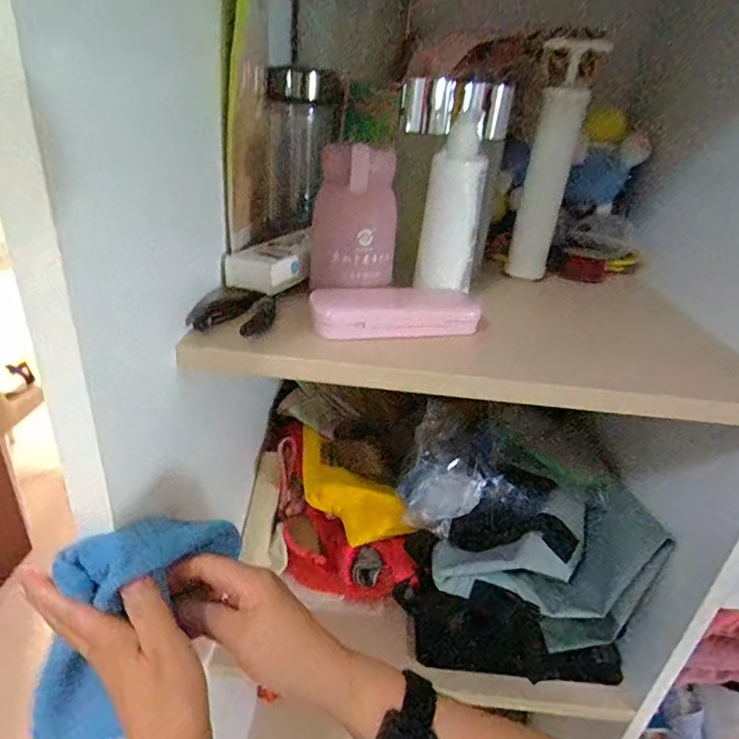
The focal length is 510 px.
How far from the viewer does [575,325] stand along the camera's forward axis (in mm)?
624

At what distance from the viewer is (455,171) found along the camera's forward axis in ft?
1.470

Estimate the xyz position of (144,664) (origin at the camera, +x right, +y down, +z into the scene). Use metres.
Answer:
(-0.127, 0.166, 0.290)

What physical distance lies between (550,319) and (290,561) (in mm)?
441

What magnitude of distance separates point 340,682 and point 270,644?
4.9cm

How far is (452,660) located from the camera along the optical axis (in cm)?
59.8

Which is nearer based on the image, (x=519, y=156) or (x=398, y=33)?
(x=519, y=156)

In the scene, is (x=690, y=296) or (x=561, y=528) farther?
(x=690, y=296)

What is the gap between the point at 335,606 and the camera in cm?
63.1

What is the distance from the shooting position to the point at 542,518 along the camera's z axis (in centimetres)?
59.8

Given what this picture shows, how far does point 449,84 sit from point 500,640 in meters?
0.590

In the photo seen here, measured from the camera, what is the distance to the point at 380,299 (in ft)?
1.421

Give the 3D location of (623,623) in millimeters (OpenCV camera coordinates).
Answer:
(274, 275, 557)

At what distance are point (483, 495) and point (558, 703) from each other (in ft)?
0.763

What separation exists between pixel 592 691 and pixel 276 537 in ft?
1.316

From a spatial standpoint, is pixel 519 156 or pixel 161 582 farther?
pixel 519 156

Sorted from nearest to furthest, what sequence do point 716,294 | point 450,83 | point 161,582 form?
1. point 161,582
2. point 450,83
3. point 716,294

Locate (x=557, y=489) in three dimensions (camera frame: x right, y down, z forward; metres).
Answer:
(0.217, 0.138, 0.593)

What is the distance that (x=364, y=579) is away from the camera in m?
0.629

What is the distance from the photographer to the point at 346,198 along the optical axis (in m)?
0.414

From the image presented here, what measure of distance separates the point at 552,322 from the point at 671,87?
0.881 feet

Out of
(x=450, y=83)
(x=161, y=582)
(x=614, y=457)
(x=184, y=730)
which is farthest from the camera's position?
(x=614, y=457)

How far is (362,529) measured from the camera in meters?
0.607
